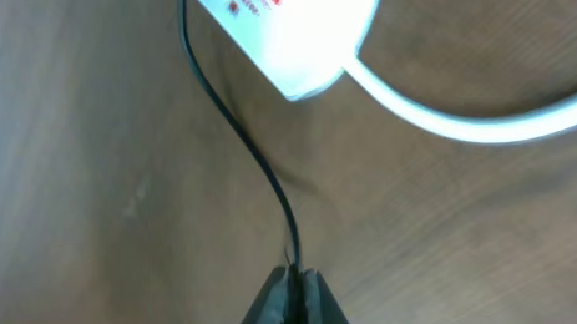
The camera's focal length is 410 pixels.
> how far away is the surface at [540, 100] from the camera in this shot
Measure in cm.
16.8 centimeters
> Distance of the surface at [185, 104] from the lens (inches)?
11.1 inches
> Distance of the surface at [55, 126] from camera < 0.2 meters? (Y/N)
N
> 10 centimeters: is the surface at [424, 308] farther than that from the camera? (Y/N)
Y
